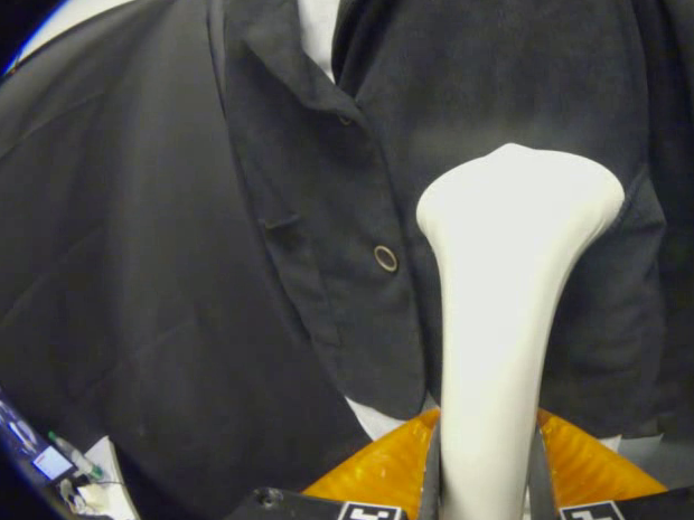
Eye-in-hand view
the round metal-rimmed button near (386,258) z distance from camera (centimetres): 25.0
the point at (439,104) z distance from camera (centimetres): 19.0
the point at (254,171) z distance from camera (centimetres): 31.7
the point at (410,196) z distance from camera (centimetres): 22.4
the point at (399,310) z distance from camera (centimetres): 26.0
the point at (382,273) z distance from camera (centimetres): 25.9
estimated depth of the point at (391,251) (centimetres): 24.5
